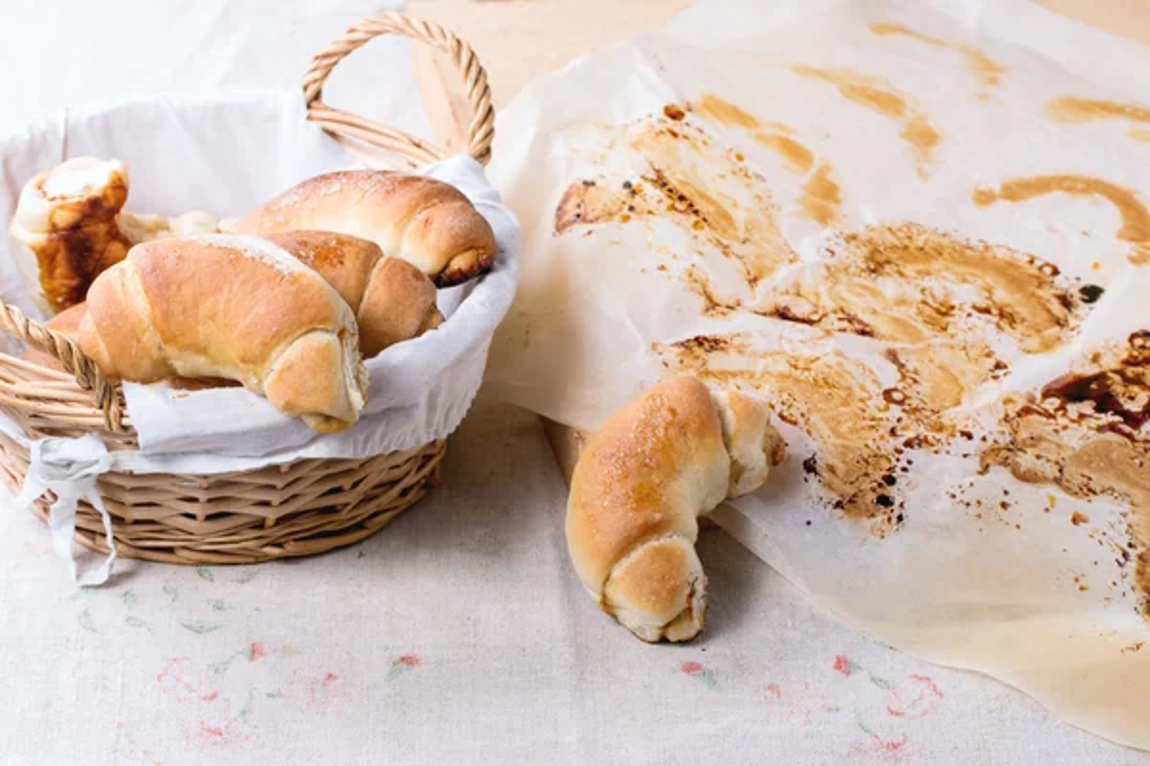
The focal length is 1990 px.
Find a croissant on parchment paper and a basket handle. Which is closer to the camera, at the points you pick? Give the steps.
Croissant on parchment paper: at (662, 500), depth ≈ 82.7 cm
Basket handle: at (382, 131), depth ≈ 99.7 cm
Comparison: 82.7 < 99.7
Answer: croissant on parchment paper
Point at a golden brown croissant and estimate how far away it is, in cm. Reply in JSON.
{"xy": [230, 324], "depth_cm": 78.4}
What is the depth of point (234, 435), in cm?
79.1
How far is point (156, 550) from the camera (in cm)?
87.5
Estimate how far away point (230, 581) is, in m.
0.870
